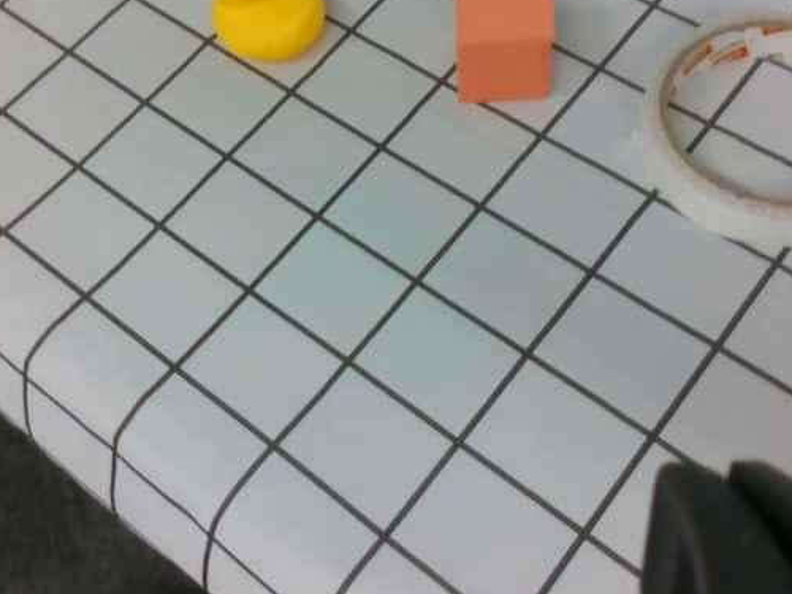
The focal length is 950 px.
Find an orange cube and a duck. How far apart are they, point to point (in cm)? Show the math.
Orange cube: pixel (502, 5), depth ≈ 36.0 cm
Duck: pixel (270, 5), depth ≈ 39.6 cm
Difference in the image plane ≈ 9.0 cm
Depth difference = 39.6 - 36.0 = 3.6 cm
Straight-line distance = √(difference in the image plane² + depth difference²) = √(9.0² + 3.6²) = 9.7 cm
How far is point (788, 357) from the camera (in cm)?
32.2
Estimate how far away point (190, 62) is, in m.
0.414
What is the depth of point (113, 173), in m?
0.392
